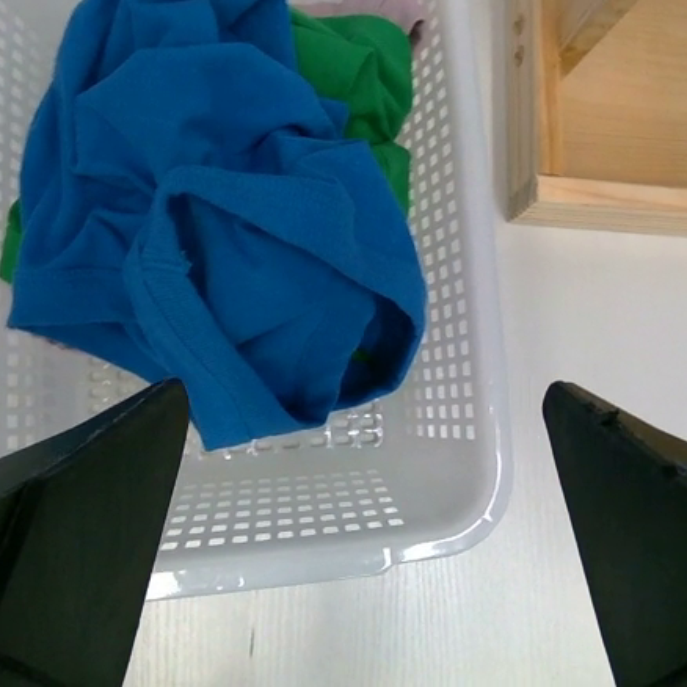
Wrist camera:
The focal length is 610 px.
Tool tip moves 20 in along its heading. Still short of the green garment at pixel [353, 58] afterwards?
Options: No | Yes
No
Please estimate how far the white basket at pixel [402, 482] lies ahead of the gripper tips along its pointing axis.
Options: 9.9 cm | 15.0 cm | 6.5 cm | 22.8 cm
6.5 cm
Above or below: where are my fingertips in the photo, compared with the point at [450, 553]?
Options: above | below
above
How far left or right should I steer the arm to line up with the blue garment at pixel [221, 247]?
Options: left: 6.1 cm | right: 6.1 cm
left: 6.1 cm
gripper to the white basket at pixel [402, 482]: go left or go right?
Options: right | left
right
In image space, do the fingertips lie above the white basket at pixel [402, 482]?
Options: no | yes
yes
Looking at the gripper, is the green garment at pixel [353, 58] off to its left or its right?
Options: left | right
left
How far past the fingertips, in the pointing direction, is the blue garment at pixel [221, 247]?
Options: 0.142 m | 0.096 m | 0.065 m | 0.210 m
0.096 m
